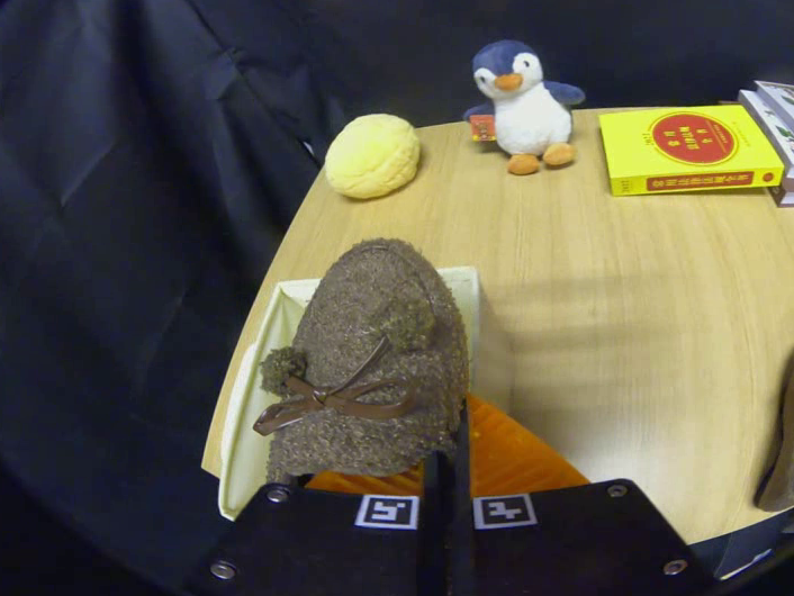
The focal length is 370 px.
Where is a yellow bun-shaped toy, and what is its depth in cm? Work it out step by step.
Location: (372, 155)
Opposite edges: (325, 157), (420, 157)
Apparent size = 420 - 325 = 95 px
Real size ≈ 15.3 cm
Depth = focal length · real size / apparent size = 370 · 15.3 / 95 = 59.6 cm
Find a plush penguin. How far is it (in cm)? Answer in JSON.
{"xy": [524, 108], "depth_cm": 49.9}
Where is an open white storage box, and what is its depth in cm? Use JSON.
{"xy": [243, 414], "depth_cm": 24.4}
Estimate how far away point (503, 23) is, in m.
0.585
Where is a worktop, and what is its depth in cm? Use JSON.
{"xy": [648, 301], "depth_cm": 37.4}
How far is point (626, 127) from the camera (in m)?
0.503
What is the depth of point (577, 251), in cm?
44.5
